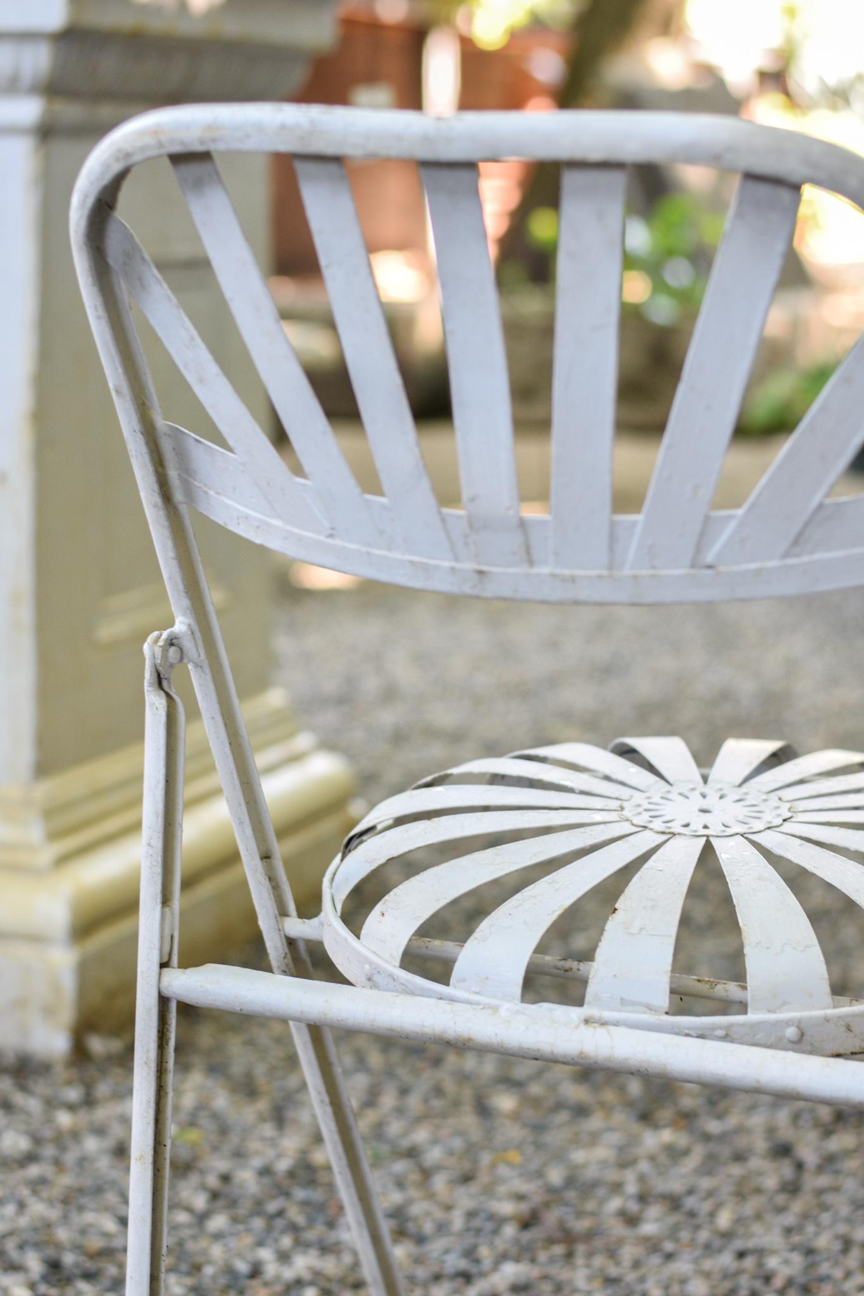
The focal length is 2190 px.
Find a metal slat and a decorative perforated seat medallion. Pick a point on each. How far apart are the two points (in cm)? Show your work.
Metal slat: pixel (476, 367), depth ≈ 99.5 cm
Decorative perforated seat medallion: pixel (706, 810), depth ≈ 120.4 cm
Offset in the image plane ≈ 25.3 cm
Depth offset = 120.4 - 99.5 = 20.9 cm
Distance = √(offset in the image plane² + depth offset²) = √(25.3² + 20.9²) = 32.8 cm
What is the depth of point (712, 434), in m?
0.985
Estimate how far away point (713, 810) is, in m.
1.205
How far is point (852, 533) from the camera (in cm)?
99.4
